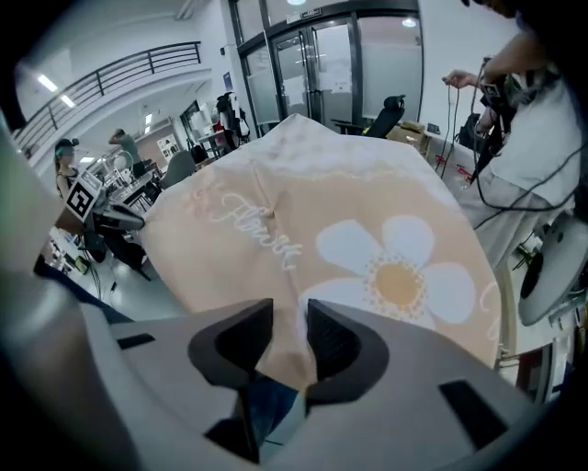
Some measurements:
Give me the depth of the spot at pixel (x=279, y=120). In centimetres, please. 242.3
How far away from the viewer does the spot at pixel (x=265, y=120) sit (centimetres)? 258.8
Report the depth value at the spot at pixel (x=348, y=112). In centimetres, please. 174.6
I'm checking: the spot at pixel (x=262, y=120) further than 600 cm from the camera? No
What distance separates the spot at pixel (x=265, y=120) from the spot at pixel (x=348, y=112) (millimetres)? 1877
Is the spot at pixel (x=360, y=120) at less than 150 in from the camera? Yes
